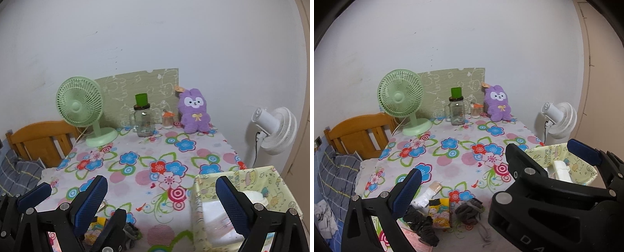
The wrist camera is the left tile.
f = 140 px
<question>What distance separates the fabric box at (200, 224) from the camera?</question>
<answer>That's 15.2 centimetres.</answer>
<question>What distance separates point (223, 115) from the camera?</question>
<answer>That's 72.7 centimetres.</answer>
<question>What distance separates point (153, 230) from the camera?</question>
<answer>That's 23.5 centimetres.</answer>
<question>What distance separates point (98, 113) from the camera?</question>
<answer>That's 52.6 centimetres.</answer>
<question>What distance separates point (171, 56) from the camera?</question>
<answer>That's 61.3 centimetres.</answer>
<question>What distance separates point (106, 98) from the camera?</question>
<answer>That's 69.5 centimetres.</answer>
